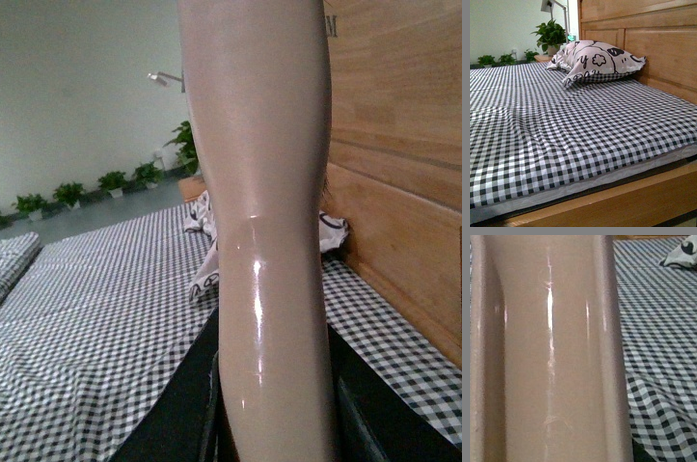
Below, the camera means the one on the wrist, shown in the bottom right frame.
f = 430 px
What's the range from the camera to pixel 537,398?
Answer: 8.7 cm or so.
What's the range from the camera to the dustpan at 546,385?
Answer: 8.8 cm or so.
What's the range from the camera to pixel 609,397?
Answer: 8.0 cm or so.
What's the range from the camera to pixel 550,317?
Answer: 9.3 cm or so.
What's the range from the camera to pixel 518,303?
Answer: 9.3 cm or so.
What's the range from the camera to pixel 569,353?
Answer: 9.0 cm or so.
